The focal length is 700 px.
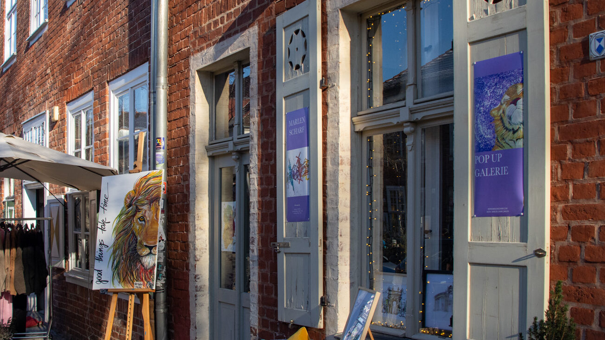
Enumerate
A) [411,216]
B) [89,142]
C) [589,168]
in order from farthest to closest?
[89,142] > [411,216] > [589,168]

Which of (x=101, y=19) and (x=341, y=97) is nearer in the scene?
(x=341, y=97)

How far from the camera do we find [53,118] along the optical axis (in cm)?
1021

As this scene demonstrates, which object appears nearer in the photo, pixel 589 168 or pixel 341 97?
pixel 589 168

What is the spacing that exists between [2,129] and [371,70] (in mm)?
12190

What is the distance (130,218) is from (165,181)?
50cm

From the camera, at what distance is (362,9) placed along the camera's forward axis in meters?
4.43

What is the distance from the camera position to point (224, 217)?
616 cm

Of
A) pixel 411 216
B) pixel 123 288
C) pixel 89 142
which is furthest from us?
pixel 89 142

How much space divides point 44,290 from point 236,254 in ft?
17.9

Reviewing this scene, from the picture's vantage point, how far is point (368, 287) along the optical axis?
438cm

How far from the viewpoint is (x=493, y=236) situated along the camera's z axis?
10.7 feet

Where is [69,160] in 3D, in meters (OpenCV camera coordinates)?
(-2.45, -0.10, 7.22)

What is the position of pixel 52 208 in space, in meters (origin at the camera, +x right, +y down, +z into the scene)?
(-3.64, 0.57, 9.98)

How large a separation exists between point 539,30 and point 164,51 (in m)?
4.27

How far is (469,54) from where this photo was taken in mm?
3394

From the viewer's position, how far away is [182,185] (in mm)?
6453

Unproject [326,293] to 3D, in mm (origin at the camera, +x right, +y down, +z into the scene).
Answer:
(148, 783, 4446)

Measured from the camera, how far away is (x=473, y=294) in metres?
3.32

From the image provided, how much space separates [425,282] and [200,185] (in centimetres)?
276

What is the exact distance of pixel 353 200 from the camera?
4.42 metres

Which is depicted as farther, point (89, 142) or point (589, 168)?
point (89, 142)

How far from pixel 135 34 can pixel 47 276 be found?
353 centimetres
